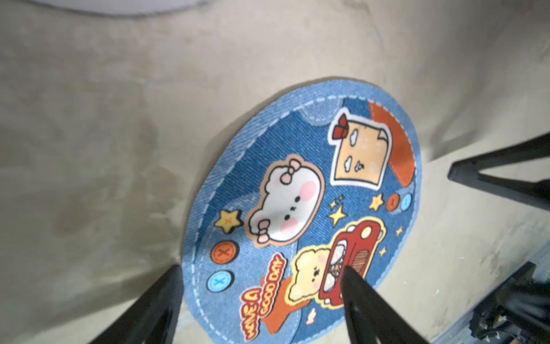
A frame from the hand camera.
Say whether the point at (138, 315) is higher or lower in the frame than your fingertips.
In the frame, the point at (138, 315) appears lower than the fingertips.
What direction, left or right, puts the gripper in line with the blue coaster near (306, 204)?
I'd say right.
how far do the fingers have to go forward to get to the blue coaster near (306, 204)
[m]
About 0.025 m along the axis.
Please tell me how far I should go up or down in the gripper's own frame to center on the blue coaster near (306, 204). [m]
Shift 0.023 m up.
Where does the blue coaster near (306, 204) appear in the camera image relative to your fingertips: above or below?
In the camera image, the blue coaster near (306, 204) is above the fingertips.
